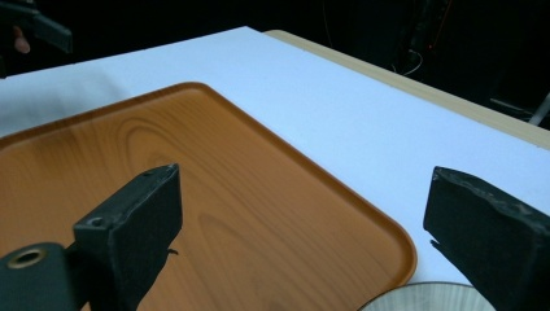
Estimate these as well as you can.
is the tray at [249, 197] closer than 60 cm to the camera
yes
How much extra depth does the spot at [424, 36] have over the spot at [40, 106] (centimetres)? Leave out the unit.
119.4
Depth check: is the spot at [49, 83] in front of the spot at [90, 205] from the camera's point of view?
no
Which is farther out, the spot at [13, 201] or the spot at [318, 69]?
spot at [318, 69]
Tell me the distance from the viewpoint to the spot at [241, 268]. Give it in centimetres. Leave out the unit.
21.2
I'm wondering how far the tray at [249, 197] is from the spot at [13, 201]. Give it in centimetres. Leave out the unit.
22.0
